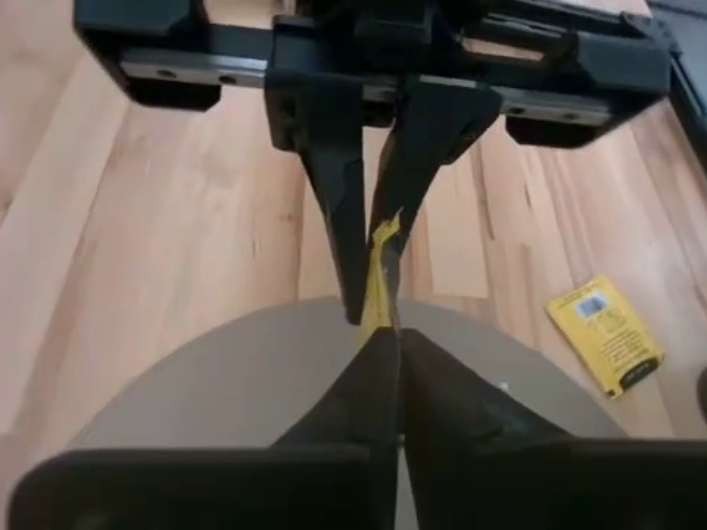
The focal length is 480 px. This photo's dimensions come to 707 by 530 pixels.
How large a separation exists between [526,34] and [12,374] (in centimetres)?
53.8

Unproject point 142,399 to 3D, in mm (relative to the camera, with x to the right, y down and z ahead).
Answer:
(-115, 73, 258)

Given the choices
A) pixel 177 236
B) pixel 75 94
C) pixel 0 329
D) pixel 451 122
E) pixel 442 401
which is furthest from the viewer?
pixel 75 94

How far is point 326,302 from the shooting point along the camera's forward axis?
12.20 inches

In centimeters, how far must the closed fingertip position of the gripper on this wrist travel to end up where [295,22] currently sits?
10.3

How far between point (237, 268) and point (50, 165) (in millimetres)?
147

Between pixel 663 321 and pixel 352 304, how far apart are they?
314 millimetres

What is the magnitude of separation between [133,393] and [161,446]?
0.033 metres

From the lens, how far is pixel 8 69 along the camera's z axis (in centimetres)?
35.6

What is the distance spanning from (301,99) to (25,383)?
0.725 ft

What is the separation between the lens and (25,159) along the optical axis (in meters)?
0.320

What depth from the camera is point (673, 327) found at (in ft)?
1.179

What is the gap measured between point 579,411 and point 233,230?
0.844 feet

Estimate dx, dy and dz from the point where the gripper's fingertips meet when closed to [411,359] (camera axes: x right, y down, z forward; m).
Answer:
(0.000, -0.002, -0.021)

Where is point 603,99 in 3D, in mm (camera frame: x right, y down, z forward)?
(87, -58, 166)

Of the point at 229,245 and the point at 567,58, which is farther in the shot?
the point at 229,245

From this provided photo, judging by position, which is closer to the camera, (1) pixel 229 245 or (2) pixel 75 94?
(1) pixel 229 245

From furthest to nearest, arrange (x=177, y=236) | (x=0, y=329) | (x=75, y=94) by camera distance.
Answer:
(x=75, y=94) > (x=177, y=236) > (x=0, y=329)

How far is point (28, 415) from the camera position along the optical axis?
0.243 m

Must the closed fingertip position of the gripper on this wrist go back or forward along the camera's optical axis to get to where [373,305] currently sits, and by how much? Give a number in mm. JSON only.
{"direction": "forward", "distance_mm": 40}

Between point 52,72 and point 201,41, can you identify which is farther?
point 52,72

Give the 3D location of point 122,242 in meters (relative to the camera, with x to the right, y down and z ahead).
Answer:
(-0.147, -0.014, 0.303)

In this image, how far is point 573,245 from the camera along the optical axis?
0.381 meters

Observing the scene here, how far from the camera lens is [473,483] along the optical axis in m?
0.060

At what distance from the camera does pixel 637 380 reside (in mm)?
326

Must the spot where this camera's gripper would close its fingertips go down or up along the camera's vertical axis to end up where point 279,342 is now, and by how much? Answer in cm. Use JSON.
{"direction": "down", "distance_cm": 2.8}

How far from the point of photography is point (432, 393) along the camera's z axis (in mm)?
76
